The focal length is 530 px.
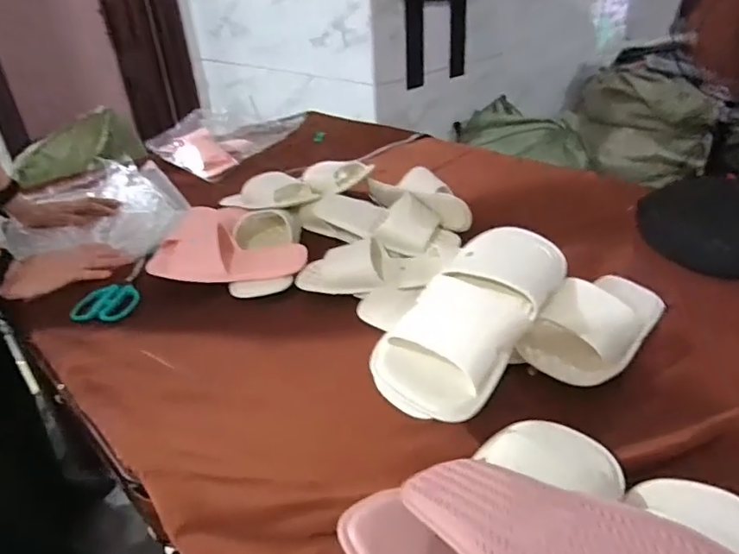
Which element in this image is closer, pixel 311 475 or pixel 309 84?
pixel 311 475

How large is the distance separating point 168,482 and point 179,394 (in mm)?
145

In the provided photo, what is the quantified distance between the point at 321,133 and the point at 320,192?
0.564m

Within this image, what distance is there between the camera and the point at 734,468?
474 mm

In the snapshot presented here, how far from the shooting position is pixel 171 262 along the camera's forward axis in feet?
2.625

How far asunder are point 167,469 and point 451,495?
27.6cm

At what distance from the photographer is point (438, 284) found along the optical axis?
0.559 metres

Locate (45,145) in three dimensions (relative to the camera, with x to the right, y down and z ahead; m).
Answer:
(-0.859, -0.349, 1.392)

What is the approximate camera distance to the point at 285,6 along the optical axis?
261.3 centimetres

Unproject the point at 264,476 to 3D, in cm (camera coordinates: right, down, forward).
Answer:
(-9.5, 18.1, 47.7)

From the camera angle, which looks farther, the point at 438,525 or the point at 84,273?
the point at 84,273

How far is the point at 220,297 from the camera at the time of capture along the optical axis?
0.744 meters

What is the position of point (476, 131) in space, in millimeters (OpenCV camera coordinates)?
(480, -655, 2367)

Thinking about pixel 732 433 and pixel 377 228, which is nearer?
pixel 732 433

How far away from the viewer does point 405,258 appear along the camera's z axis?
784 mm

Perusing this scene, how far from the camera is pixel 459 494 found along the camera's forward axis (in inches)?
14.15

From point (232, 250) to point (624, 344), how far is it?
56.1cm

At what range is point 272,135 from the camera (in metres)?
1.347

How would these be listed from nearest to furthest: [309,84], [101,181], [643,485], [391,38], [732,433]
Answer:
[643,485]
[732,433]
[101,181]
[391,38]
[309,84]

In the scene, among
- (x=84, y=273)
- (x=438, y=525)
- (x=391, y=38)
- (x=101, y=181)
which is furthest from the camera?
(x=391, y=38)

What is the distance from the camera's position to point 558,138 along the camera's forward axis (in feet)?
6.871

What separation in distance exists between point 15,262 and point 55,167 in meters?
0.743

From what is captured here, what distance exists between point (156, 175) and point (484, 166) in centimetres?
70.7
